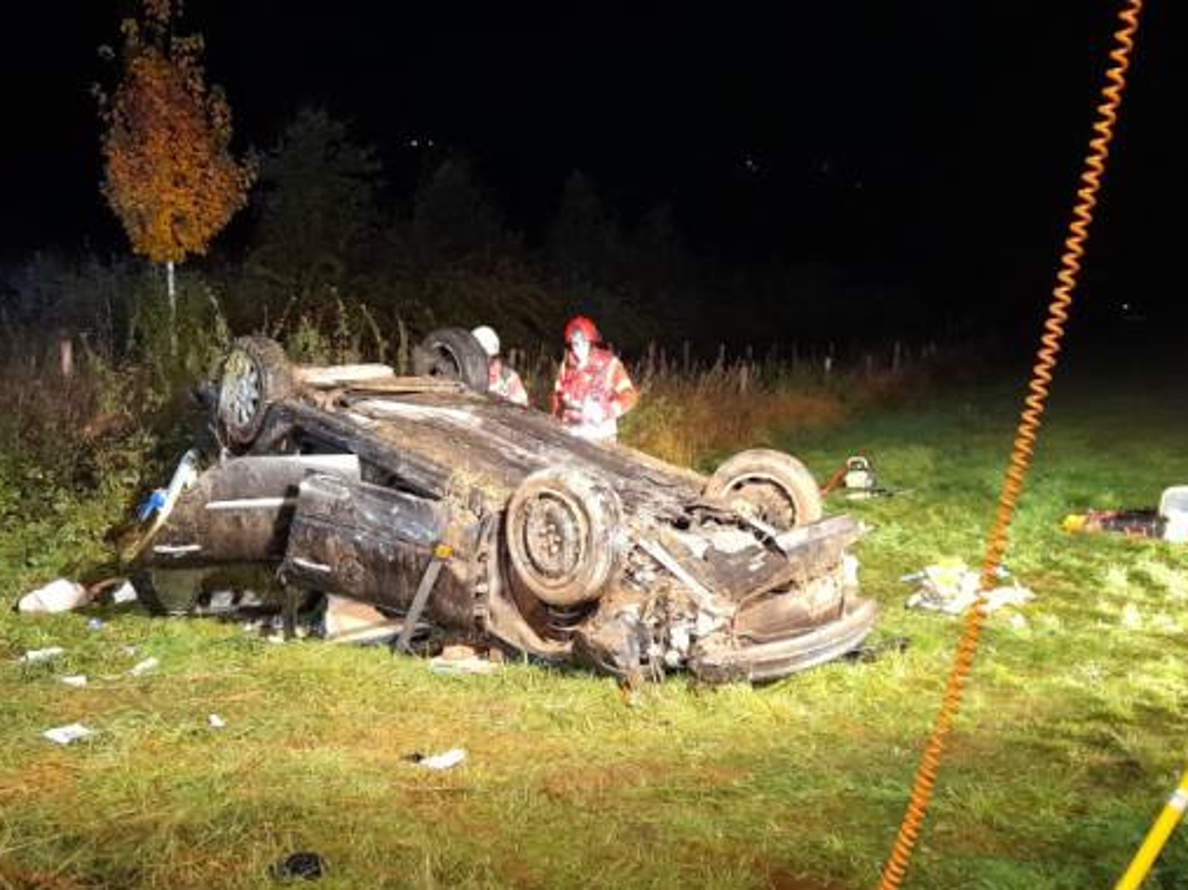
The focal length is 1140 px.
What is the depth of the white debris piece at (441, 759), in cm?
464.1
